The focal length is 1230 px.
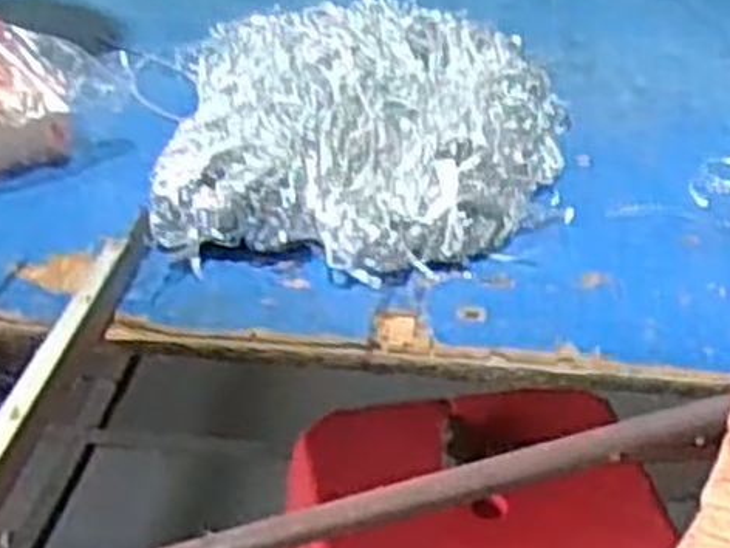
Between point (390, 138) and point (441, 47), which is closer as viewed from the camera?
point (390, 138)

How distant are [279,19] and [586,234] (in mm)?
398

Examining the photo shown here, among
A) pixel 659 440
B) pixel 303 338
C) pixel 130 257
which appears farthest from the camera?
pixel 130 257

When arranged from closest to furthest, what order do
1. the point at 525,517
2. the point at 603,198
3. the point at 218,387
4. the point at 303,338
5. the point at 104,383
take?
1. the point at 303,338
2. the point at 603,198
3. the point at 525,517
4. the point at 104,383
5. the point at 218,387

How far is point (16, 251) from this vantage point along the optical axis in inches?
32.54

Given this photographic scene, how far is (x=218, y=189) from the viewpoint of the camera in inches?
31.01

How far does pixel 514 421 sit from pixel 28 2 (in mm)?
615

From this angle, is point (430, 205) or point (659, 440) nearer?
point (659, 440)

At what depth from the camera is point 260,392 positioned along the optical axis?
1.815 meters

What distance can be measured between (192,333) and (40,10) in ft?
1.944

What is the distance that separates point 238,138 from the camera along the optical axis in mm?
804

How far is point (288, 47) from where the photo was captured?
3.241 feet

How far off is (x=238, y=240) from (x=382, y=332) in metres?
0.127

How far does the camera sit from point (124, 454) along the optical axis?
1.645m

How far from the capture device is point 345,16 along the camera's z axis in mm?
1068

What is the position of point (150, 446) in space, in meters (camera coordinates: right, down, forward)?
(-0.289, 0.234, 1.694)

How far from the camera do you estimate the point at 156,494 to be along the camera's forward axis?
66.83 inches

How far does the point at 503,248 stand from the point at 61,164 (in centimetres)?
33.6

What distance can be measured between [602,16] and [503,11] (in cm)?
9.6

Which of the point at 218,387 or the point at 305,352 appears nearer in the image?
the point at 305,352

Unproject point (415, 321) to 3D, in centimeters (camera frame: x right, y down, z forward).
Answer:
(2.9, 2.8, 72.1)

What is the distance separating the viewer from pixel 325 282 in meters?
0.760

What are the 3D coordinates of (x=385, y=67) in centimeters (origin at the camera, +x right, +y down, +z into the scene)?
(1.6, -16.2, 96.6)
